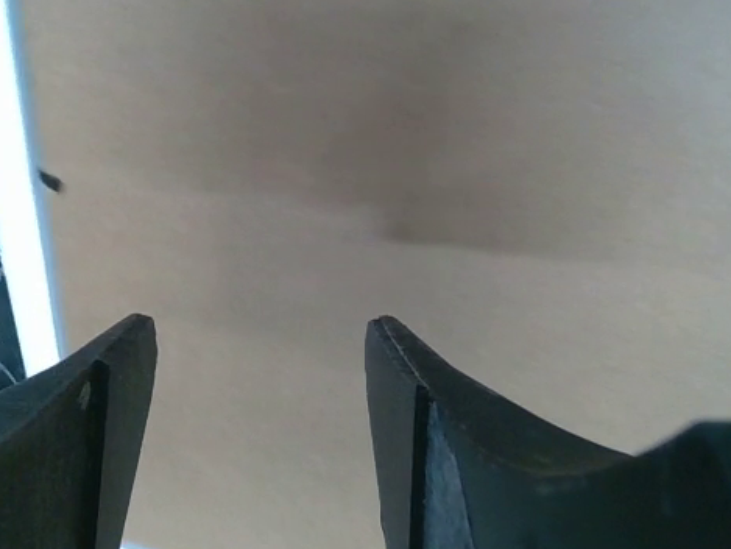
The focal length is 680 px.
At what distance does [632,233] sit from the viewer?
6.73 inches

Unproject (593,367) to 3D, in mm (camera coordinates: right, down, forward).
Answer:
(63, 26, 198)

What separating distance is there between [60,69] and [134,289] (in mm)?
75

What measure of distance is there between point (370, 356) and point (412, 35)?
0.071 metres

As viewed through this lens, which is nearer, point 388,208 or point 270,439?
point 388,208

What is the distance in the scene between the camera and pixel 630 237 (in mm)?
172

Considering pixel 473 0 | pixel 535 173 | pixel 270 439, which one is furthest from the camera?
pixel 270 439

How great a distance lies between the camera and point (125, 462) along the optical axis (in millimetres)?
121

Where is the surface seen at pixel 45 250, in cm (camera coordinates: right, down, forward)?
(-10.5, -0.8, 21.2)

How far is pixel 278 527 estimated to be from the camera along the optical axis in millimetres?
281

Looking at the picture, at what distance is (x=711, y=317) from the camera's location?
7.12 inches

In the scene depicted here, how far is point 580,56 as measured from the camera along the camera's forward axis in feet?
0.483

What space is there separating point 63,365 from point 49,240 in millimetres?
118

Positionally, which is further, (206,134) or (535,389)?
(535,389)

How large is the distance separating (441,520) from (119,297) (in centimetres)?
16.6

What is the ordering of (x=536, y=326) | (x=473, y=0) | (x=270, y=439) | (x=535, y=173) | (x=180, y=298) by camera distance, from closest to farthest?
(x=473, y=0)
(x=535, y=173)
(x=536, y=326)
(x=180, y=298)
(x=270, y=439)

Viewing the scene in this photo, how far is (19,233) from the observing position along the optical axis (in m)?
0.209

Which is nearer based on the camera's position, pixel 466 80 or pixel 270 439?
pixel 466 80

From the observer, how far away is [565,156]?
0.531ft

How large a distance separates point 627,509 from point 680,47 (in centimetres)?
12.3

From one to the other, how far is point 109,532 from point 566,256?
125 mm

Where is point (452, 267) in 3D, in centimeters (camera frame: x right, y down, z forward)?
(2.3, -0.2, 18.7)

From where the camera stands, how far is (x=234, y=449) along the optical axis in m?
0.255
